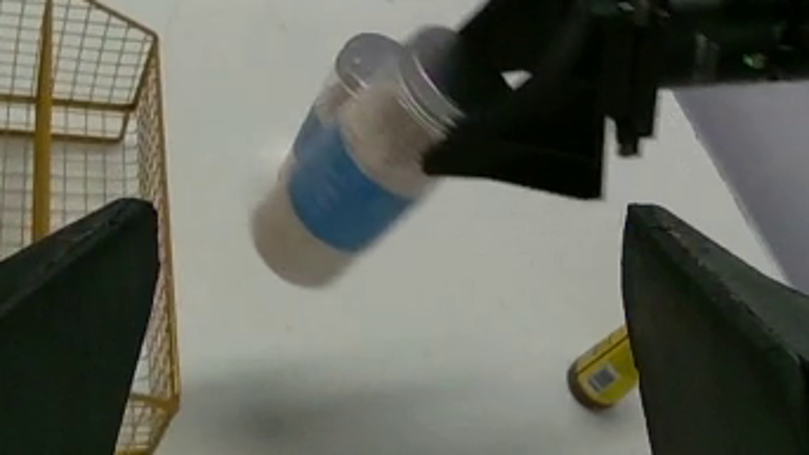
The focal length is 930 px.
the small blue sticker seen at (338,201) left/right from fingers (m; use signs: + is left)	0.03
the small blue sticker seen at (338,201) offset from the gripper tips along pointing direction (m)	0.17
